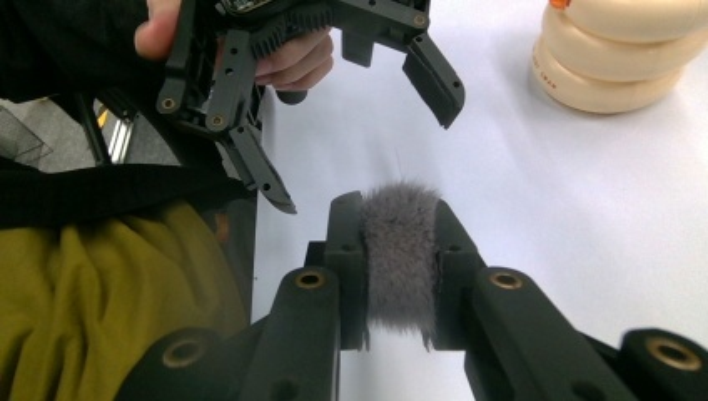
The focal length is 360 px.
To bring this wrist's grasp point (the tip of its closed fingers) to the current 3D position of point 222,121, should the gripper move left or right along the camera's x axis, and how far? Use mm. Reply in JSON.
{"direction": "left", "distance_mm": 64}

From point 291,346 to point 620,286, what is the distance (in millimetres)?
241

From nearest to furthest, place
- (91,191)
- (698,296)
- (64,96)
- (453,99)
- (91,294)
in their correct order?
(453,99), (698,296), (91,294), (91,191), (64,96)

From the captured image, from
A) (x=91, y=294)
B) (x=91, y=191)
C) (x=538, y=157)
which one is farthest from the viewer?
(x=91, y=191)

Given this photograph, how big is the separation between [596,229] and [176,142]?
493mm

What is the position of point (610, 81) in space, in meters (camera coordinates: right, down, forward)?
(0.180, -0.083, 0.253)

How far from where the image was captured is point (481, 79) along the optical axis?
0.321m

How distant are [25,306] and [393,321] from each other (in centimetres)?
32.9

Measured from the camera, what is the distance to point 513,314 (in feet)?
0.201

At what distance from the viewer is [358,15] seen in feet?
0.573

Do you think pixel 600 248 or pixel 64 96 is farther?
pixel 64 96

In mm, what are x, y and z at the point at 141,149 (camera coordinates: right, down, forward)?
(-806, -189, 1370)

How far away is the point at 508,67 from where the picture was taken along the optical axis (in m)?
0.322

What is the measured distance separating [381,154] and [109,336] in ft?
0.858

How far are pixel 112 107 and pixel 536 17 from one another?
1.558 meters

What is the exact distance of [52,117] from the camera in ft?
4.951

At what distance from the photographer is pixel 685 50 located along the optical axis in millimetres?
227

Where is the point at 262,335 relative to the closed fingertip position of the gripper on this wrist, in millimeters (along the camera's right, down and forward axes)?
(-23, 15, -55)

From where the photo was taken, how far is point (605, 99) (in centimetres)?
26.3

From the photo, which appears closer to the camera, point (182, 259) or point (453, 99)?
point (453, 99)

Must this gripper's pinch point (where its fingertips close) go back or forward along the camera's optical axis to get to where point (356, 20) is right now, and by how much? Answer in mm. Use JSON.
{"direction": "forward", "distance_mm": 65}

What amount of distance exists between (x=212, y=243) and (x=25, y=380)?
0.180 metres

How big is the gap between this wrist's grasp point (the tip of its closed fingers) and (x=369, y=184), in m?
0.179

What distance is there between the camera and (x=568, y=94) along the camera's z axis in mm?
273

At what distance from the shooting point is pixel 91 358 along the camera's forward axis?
27.5 cm

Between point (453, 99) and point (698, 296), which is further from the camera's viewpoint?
point (698, 296)

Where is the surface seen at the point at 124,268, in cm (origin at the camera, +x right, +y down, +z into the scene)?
(-21.2, 6.4, 33.4)
